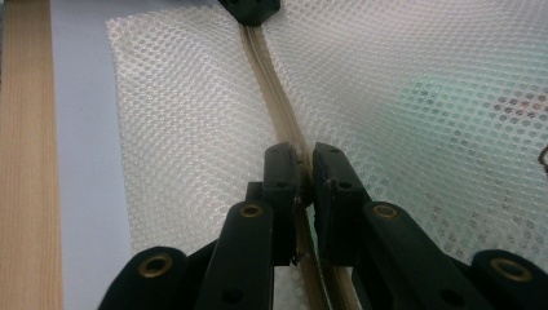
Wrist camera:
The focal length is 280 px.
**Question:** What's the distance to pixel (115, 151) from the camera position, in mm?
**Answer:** 150 millimeters.

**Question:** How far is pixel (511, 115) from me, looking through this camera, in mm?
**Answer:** 128 millimeters.

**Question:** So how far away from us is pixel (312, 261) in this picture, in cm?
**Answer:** 9.0 centimeters.

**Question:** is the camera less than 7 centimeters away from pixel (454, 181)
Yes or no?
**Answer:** No.

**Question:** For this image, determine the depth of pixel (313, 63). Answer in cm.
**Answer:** 15.7 centimeters.

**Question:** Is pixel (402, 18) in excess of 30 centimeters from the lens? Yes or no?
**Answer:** No.

